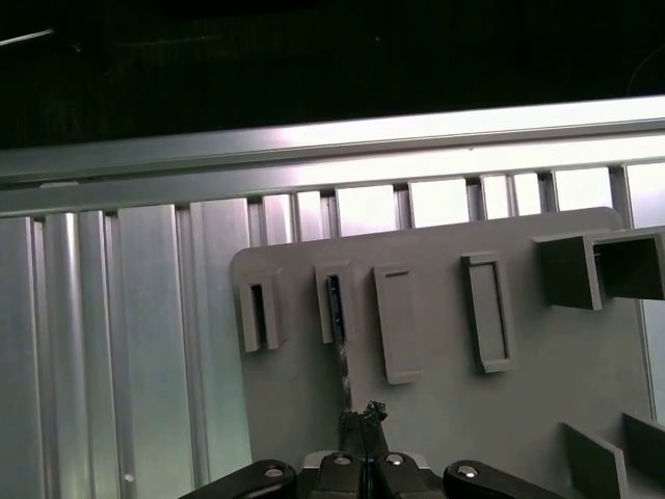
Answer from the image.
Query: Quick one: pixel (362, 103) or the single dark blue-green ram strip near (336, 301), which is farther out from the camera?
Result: pixel (362, 103)
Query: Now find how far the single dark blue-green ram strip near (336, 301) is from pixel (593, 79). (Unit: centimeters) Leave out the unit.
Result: 107.3
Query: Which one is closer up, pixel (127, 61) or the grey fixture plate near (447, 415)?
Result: grey fixture plate near (447, 415)
